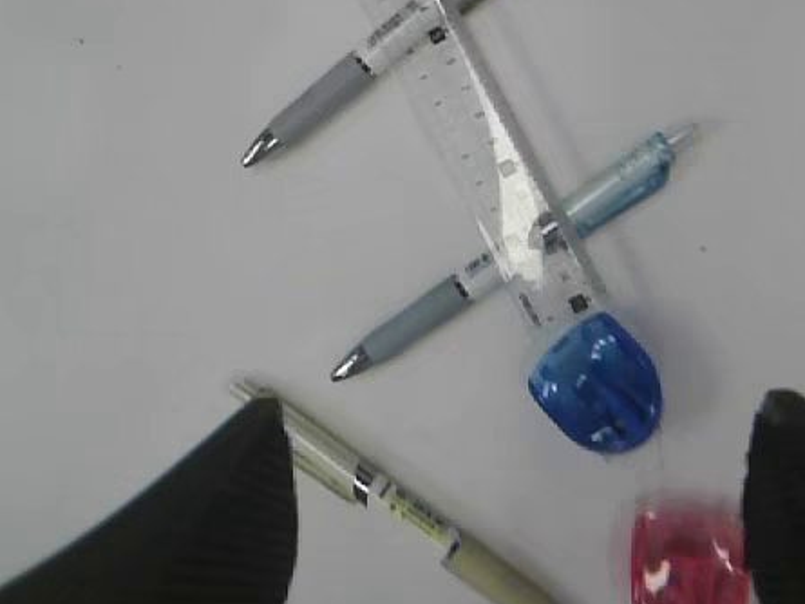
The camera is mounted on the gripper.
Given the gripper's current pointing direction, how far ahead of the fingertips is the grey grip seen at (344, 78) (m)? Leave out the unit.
0.199
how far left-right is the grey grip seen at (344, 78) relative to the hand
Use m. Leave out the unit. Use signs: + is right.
-0.054
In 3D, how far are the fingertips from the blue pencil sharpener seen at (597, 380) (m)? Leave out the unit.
0.167
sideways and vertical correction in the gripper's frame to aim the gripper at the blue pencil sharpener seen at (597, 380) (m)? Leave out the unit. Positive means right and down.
(0.029, 0.088)
